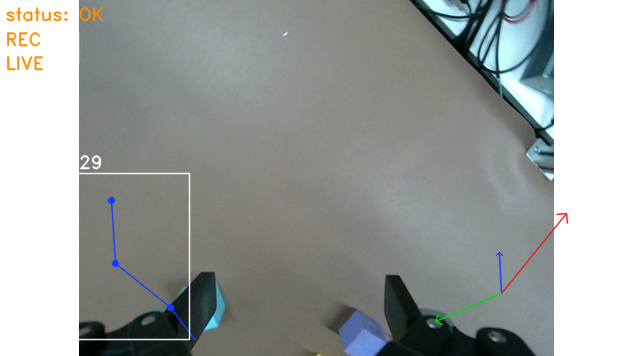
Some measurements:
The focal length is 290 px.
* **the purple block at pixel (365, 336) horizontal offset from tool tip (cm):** right: 9.5
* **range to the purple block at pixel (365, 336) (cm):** 52.5
